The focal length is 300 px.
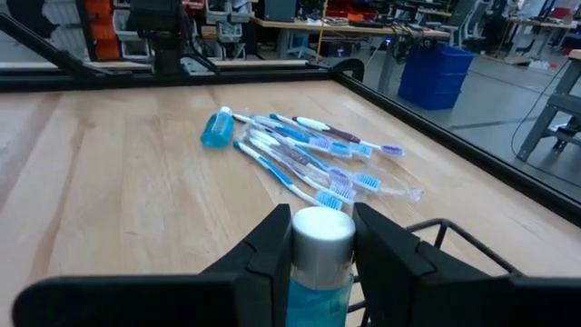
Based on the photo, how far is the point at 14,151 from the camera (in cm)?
33.4

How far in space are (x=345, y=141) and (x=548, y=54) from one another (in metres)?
6.400

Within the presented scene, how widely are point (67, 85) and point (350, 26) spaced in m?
2.289

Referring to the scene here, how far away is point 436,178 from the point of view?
0.369 metres

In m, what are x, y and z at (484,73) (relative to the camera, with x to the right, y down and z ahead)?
(3.190, -1.520, 4.802)

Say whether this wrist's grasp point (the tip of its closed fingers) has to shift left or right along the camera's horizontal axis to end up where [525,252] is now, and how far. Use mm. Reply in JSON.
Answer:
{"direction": "right", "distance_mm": 208}

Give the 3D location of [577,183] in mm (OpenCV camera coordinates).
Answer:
(2068, 137, 2095)

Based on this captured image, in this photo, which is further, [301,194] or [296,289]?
[301,194]

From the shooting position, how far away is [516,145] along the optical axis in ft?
8.432

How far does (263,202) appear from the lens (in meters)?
0.300

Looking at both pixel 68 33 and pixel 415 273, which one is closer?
pixel 415 273

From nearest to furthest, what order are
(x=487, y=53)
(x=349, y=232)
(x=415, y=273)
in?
(x=415, y=273), (x=349, y=232), (x=487, y=53)

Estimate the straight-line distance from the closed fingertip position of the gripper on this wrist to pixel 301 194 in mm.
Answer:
200

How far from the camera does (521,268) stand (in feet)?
0.834

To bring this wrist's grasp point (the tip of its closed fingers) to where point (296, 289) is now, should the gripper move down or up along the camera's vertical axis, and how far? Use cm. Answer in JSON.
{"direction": "down", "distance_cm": 2.2}

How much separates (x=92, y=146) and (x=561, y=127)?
301.1 cm

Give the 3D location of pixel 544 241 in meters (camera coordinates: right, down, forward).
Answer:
(0.250, 0.076, 0.287)

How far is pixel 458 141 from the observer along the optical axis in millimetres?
433

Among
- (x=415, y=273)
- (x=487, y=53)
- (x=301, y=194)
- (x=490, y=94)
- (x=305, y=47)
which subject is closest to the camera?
(x=415, y=273)

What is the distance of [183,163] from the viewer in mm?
346

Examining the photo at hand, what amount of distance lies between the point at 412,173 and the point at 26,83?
0.607m

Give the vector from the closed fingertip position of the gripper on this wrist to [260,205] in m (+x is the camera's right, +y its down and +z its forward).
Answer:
(-0.042, 0.022, 0.185)

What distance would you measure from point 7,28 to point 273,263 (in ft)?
1.952

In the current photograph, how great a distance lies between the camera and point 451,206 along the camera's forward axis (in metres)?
0.322

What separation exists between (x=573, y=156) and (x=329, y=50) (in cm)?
339.8

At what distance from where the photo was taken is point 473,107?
3.350m

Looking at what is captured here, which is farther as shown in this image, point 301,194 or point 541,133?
point 541,133
